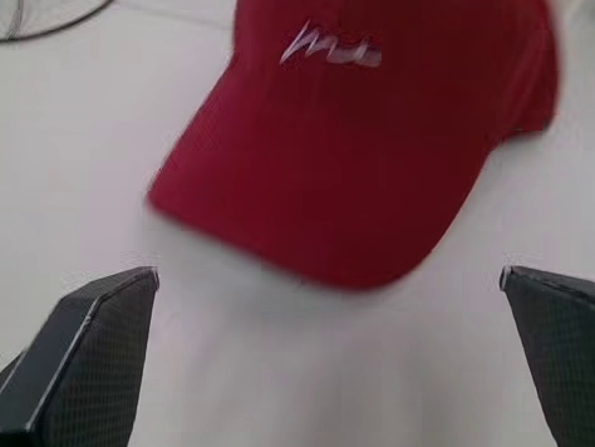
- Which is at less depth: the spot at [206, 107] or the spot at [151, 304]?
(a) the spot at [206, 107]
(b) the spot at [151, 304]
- (b)
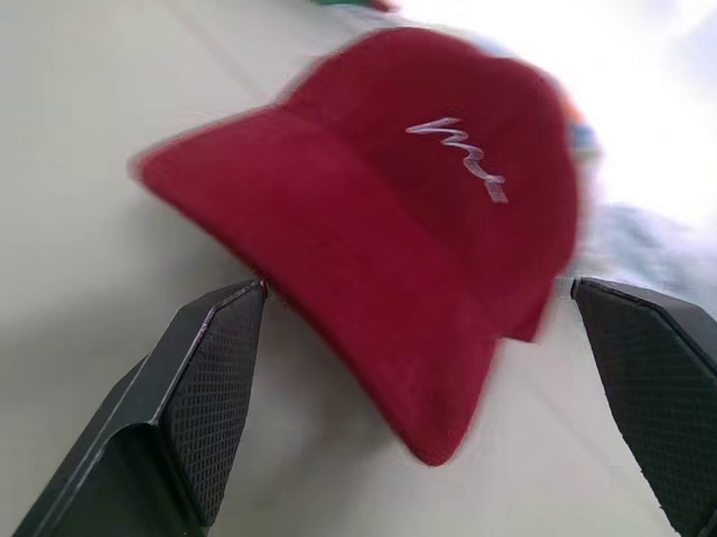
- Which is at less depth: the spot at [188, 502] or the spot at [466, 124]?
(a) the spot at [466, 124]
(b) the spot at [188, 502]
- (b)
